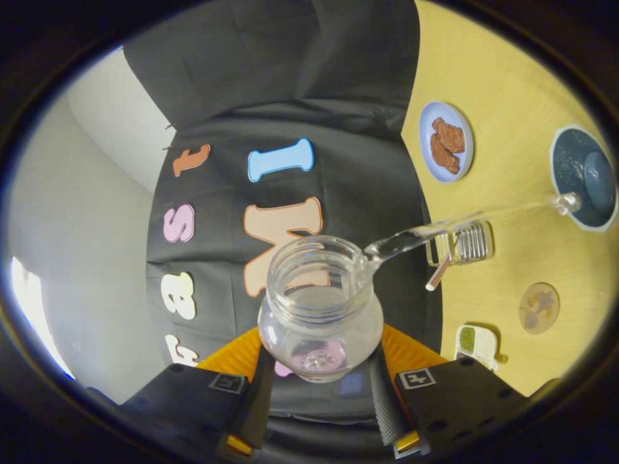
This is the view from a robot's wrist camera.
Of pixel (x=365, y=138) and pixel (x=450, y=331), the one with the larger depth is pixel (x=365, y=138).
From where the picture was taken, pixel (x=171, y=149) is about 112.5 cm away.
The distance between the lens and pixel (x=217, y=154) is 96.8 cm.
